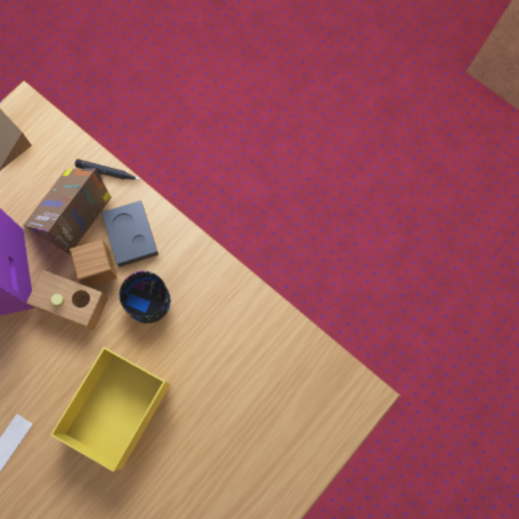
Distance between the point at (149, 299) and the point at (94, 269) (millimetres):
78 mm
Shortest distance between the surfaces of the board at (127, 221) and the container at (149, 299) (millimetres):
26 mm
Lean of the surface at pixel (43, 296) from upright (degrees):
90°
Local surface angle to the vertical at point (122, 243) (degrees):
90°
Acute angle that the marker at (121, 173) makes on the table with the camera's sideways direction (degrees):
15°
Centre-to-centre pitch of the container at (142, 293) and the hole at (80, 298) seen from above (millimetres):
75 mm
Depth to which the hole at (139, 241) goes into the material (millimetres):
3 mm
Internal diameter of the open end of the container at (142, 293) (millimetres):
55 mm
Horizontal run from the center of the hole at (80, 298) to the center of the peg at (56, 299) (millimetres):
26 mm
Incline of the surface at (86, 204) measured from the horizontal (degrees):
90°
